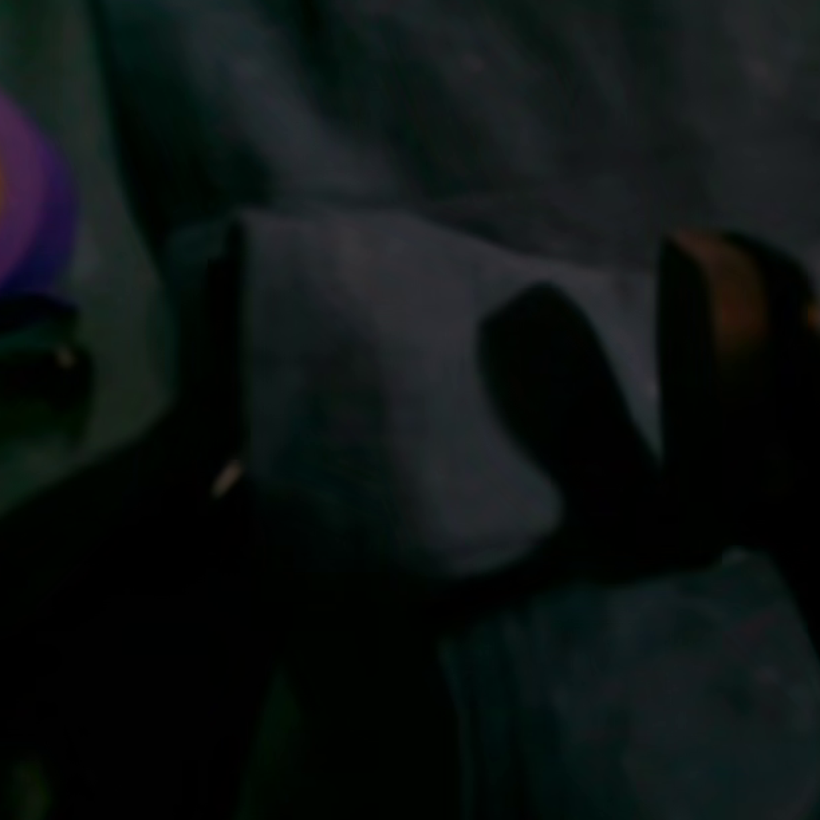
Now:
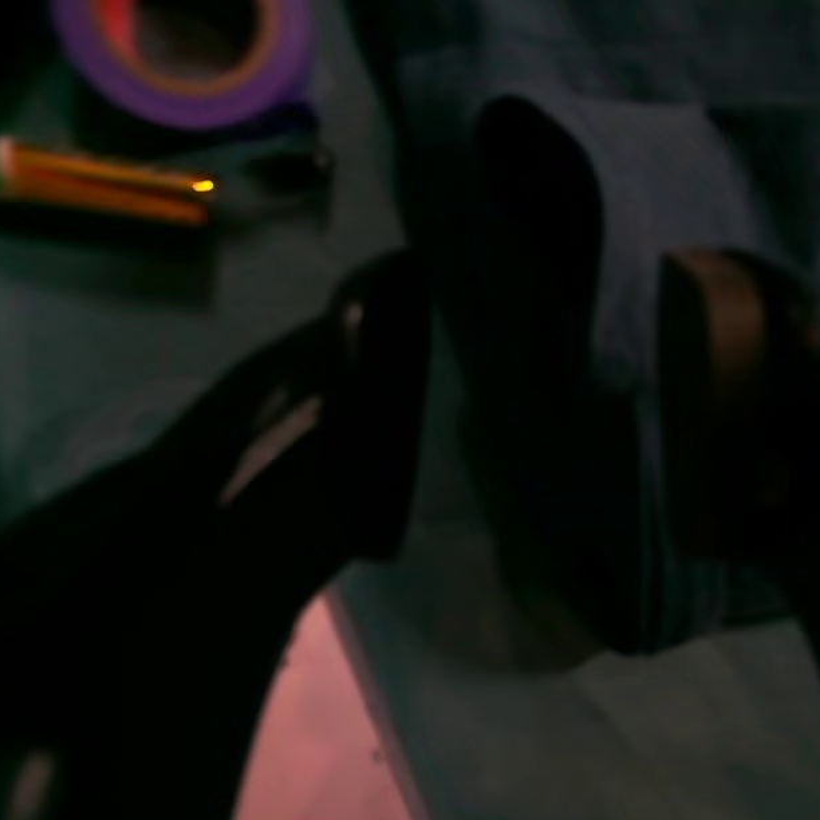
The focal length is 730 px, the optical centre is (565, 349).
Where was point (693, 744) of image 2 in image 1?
out of view
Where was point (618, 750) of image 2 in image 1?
out of view
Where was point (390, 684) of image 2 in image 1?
out of view
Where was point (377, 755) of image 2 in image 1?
out of view
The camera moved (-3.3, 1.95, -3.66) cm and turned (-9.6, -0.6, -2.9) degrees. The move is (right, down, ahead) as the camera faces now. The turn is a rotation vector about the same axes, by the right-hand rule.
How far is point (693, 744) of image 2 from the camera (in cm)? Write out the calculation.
In image 1: out of view, so can't triangulate
Depth by eye ~ 21.0 cm
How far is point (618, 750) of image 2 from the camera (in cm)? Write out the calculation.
In image 1: out of view, so can't triangulate
Depth by eye ~ 20.5 cm
